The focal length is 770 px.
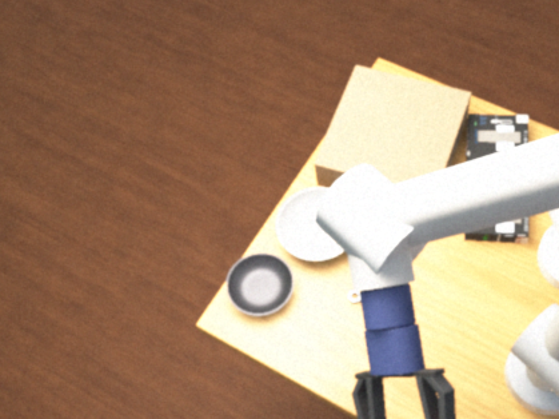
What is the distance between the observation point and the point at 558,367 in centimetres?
98.2

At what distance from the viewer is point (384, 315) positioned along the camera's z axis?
81.8 cm

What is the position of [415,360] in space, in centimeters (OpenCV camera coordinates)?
(14.7, 16.3, 81.4)

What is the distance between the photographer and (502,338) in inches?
45.62

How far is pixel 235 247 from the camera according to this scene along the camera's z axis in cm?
217.7

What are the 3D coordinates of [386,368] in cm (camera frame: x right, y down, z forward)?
(11.7, 17.4, 82.2)

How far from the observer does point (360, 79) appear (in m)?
1.345

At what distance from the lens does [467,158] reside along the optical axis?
1.291 m

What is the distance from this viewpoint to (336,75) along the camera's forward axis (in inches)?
95.65

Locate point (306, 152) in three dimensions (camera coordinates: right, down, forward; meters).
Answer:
(0.081, -0.168, 2.303)

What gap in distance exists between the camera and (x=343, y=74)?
242.9 centimetres

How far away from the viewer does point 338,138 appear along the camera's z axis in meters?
1.292
